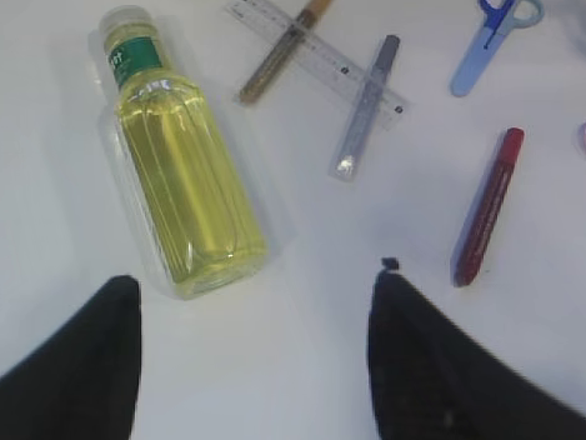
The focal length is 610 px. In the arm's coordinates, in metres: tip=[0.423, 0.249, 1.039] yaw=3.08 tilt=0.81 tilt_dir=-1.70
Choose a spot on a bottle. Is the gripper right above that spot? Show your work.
Bottle: at (211, 243)
Where the gripper would land: (216, 402)
Offset right in the image: about -0.006 m
Offset up in the image: about 0.081 m
Image right, in the arm's axes = (cos(yaw), sin(yaw)) = (cos(3.08), sin(3.08)) = (-0.998, 0.062)
Image up, in the arm's axes = (-sin(yaw), cos(yaw)) = (-0.062, -0.998)
Move = offset right * image right + offset up * image up = -0.006 * (-0.998, 0.062) + 0.081 * (-0.062, -0.998) = (0.001, -0.081) m
Target = tip + move = (0.423, 0.249) + (0.001, -0.081) = (0.424, 0.168) m
Distance to move = sqrt(0.001^2 + (-0.081)^2) = 0.081 m
Lined up (within 0.02 m)? 0.081 >= 0.02, so no
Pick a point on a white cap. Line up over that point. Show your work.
White cap: at (125, 15)
Where the gripper would land: (216, 402)
Offset right in the image: about -0.071 m
Offset up in the image: about 0.248 m
Image right, in the arm's axes = (cos(yaw), sin(yaw)) = (cos(3.08), sin(3.08)) = (-0.998, 0.062)
Image up, in the arm's axes = (-sin(yaw), cos(yaw)) = (-0.062, -0.998)
Move = offset right * image right + offset up * image up = -0.071 * (-0.998, 0.062) + 0.248 * (-0.062, -0.998) = (0.055, -0.252) m
Target = tip + move = (0.423, 0.249) + (0.055, -0.252) = (0.478, -0.003) m
Distance to move = sqrt(0.055^2 + (-0.252)^2) = 0.258 m
Lined up before the move (within 0.02 m)? 0.258 >= 0.02, so no
